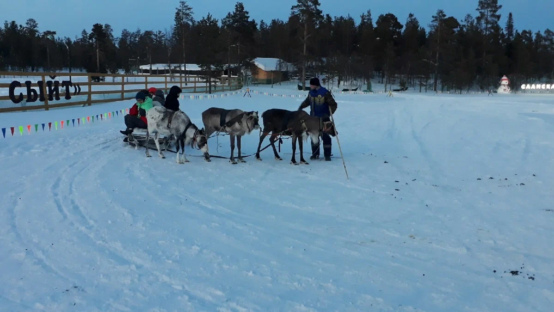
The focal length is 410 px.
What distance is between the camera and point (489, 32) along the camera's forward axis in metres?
71.3

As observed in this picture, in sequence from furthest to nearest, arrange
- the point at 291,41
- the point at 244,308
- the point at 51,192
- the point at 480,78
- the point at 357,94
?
the point at 291,41 > the point at 480,78 > the point at 357,94 > the point at 51,192 > the point at 244,308

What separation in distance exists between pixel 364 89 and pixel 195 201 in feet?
184

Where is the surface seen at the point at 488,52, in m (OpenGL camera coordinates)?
(36.00, 17.51, -69.44)

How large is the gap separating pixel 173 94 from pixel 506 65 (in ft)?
237

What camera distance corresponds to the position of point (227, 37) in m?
56.0

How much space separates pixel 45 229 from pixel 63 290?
1683mm

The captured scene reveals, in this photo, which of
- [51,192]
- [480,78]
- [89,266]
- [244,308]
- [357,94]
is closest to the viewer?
[244,308]

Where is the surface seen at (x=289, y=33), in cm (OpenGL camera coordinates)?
(236, 2356, -7862)

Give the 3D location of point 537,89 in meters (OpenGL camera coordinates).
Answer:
(38.94, 9.93, -61.00)

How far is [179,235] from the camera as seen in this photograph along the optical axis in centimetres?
501

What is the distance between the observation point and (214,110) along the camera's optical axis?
9570 mm

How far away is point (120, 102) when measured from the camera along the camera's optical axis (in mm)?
20875

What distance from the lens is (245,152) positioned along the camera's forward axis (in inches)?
423

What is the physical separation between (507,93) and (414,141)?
49209 millimetres

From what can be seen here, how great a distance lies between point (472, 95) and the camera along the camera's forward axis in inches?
1863

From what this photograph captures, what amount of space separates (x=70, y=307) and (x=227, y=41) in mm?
51877

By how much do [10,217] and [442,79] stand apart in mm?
62953

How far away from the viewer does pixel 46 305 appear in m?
3.49

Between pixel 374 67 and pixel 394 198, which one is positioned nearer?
pixel 394 198

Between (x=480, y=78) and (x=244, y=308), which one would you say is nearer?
(x=244, y=308)

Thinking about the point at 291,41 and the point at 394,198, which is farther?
the point at 291,41

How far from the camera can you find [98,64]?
5150 centimetres
